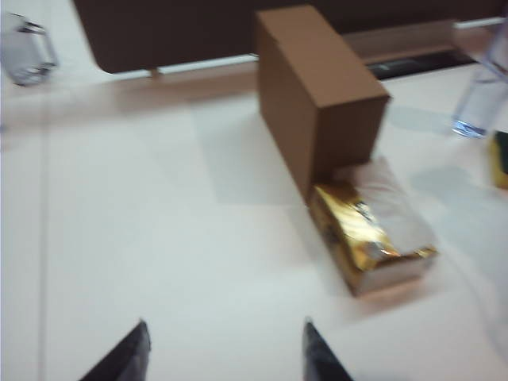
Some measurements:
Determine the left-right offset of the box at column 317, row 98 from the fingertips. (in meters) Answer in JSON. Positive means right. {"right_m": 0.070}
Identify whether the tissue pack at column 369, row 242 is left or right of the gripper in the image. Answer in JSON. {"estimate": "right"}
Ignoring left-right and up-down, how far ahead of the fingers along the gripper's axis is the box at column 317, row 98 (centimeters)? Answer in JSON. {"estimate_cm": 33.8}
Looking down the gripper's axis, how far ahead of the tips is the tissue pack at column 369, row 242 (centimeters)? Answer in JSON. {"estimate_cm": 27.1}
